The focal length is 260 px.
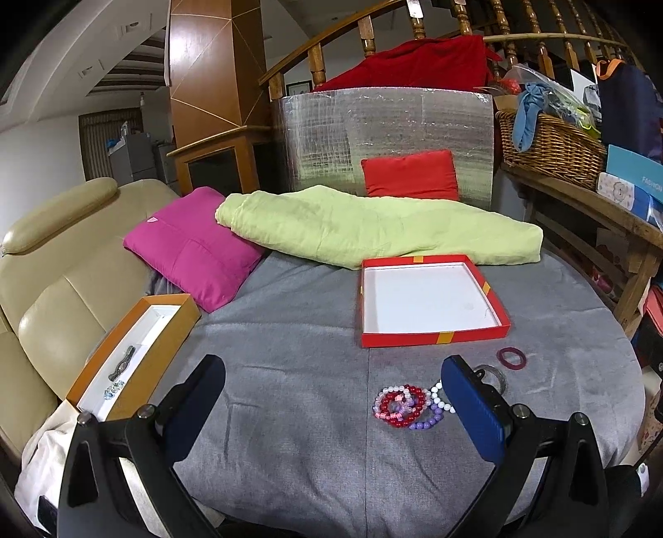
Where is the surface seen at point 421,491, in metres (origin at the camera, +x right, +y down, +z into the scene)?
(0.103, 0.236, 0.203)

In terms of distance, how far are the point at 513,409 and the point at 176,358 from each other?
534mm

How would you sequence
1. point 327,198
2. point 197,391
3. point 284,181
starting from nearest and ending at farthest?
1. point 197,391
2. point 327,198
3. point 284,181

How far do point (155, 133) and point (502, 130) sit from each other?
4966mm

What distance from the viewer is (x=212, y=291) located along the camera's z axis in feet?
1.804

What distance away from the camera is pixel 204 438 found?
11.21 inches

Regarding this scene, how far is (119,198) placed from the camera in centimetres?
67.0

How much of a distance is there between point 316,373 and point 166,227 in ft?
1.824

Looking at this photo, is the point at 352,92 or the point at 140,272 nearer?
the point at 140,272

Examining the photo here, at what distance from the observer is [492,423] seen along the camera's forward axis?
2.36 inches

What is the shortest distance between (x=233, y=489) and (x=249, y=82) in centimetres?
134.0

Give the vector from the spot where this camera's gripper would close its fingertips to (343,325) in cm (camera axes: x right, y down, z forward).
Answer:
(2.2, 4.0, 33.2)

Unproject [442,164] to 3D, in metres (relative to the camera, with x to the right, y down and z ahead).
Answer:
(0.480, -0.516, 0.934)

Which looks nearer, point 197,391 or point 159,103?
point 197,391

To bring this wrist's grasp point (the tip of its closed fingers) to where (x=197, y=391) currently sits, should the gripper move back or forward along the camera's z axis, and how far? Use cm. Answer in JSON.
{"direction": "back", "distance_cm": 5.0}

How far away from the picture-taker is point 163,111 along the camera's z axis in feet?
10.255

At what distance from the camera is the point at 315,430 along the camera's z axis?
292 mm

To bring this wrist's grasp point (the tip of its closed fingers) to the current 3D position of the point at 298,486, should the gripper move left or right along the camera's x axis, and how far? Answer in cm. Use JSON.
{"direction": "left", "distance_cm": 3.8}

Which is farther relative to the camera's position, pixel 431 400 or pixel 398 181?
pixel 398 181

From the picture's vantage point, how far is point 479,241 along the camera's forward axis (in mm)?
567

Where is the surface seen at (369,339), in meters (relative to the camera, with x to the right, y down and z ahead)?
(0.061, 0.087, 0.395)

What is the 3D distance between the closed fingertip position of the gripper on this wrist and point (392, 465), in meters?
0.224

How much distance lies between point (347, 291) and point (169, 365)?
41.0cm

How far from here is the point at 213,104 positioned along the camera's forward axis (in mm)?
791

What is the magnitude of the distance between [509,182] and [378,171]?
2.236 ft

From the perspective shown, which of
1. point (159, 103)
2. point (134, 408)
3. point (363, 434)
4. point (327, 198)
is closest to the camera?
point (363, 434)

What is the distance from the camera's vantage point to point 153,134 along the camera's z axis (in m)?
3.085
